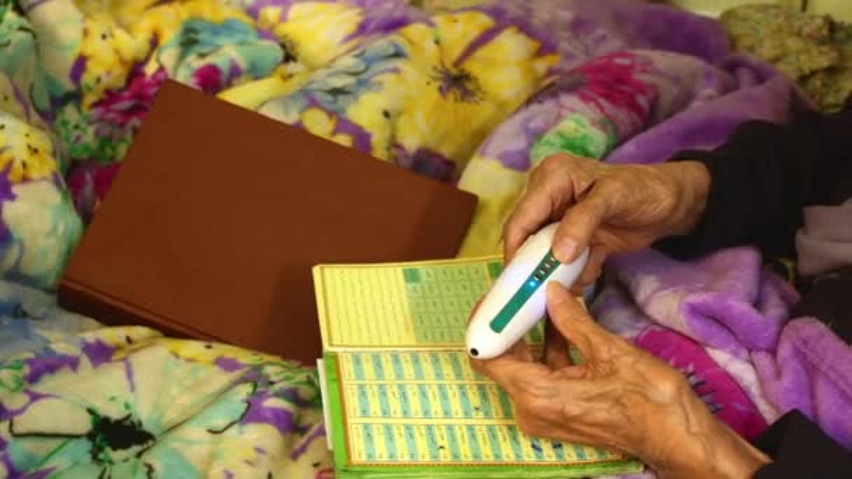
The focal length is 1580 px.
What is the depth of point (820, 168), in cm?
124.9
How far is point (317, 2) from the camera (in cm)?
147.9
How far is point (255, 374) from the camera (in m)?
1.146
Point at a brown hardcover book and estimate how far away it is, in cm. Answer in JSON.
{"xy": [247, 226], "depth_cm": 122.7}
